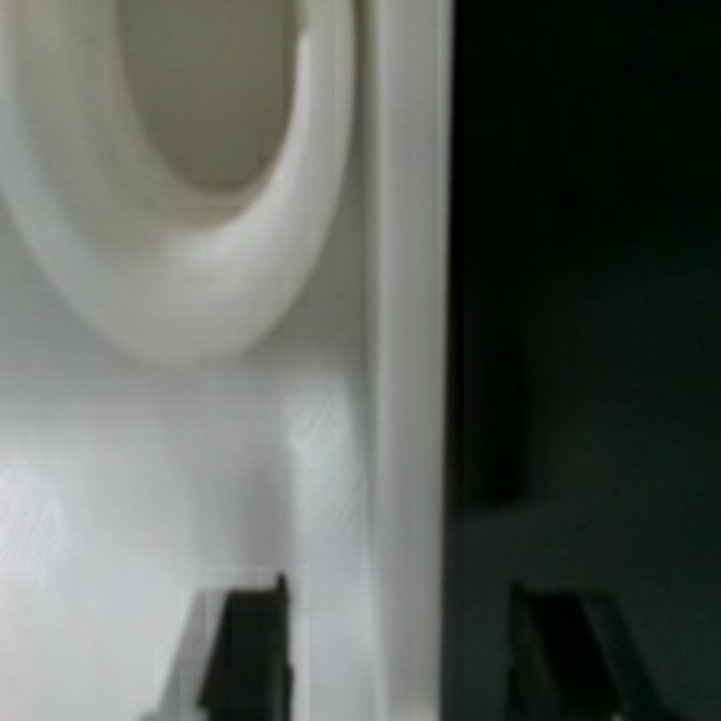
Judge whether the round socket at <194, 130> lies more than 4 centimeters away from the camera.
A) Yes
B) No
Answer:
A)
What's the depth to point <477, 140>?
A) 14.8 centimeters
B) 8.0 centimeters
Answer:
B)
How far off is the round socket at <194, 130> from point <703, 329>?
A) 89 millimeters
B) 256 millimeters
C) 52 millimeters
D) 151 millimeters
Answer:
A)
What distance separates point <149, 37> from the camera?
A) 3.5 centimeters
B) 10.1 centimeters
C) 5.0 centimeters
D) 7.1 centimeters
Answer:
D)
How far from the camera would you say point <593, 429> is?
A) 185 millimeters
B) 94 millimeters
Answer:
B)
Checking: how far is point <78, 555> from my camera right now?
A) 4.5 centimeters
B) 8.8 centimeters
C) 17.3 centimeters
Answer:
B)
